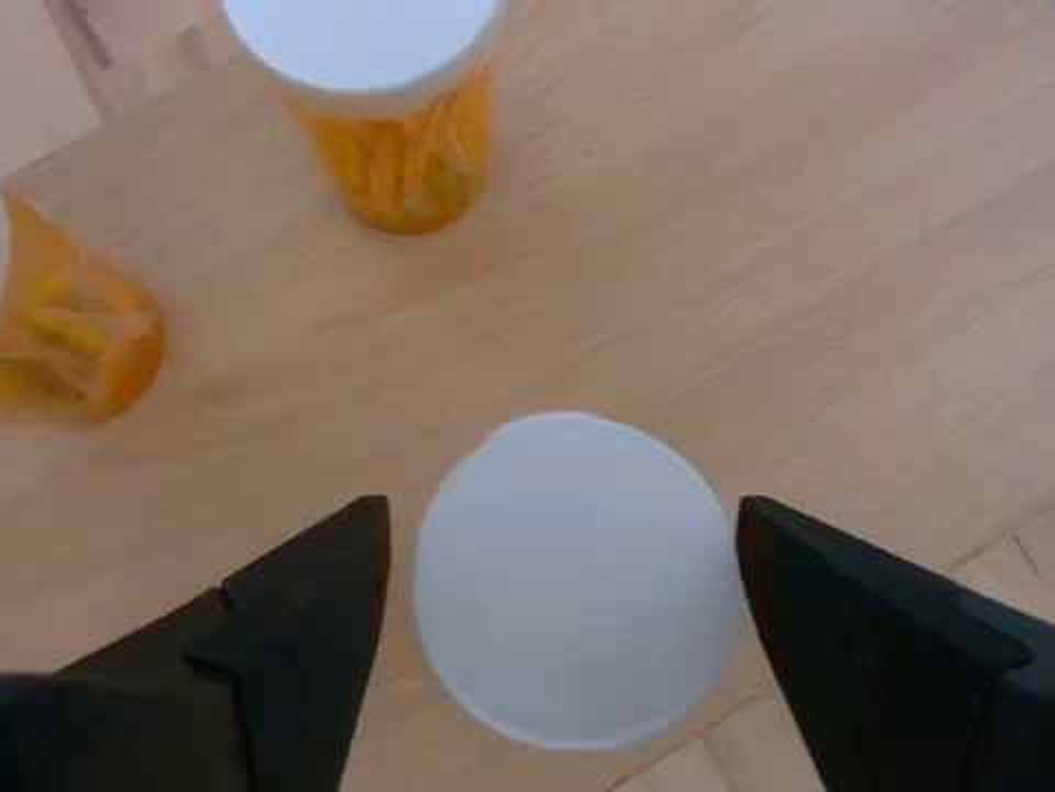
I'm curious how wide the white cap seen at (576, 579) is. 45 mm
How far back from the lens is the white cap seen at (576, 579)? 97 mm
